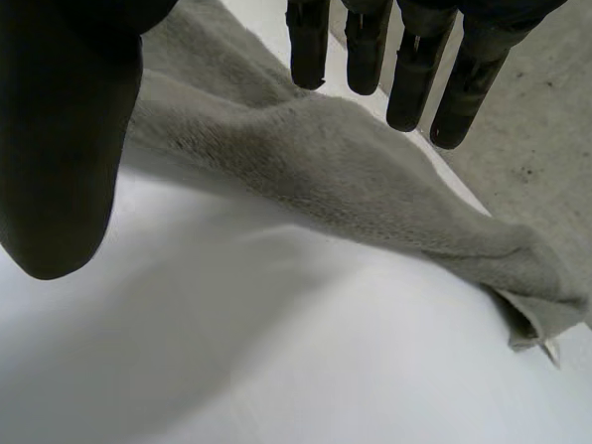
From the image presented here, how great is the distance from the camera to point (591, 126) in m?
0.51

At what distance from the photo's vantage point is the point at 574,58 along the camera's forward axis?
50.7 centimetres

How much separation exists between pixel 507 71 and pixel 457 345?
44.0 centimetres

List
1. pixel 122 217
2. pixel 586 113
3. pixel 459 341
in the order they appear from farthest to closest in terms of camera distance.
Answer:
1. pixel 586 113
2. pixel 459 341
3. pixel 122 217

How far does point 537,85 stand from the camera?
536 mm

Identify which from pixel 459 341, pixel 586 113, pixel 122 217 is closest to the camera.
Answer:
pixel 122 217

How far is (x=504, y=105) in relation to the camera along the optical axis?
56.4 cm

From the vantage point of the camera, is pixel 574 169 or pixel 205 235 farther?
pixel 574 169

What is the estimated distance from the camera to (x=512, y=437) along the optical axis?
0.27m

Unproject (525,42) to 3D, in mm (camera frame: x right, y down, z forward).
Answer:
(314, -245, 535)

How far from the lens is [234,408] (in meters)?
0.17

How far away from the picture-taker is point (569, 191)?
1.756 ft

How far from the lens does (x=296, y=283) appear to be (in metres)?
0.23

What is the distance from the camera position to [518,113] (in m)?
0.55

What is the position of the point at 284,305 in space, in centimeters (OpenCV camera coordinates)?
(-0.6, 4.7, 21.9)

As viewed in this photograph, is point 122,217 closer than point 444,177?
Yes

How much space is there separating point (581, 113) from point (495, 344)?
36.9 centimetres

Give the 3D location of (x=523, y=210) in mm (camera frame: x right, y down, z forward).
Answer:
(332, -17, 571)

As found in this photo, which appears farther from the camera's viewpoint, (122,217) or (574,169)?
(574,169)

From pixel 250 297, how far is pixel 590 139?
0.53 m

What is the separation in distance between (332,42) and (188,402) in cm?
64.1

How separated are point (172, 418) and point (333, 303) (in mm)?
118

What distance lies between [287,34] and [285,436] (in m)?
0.50
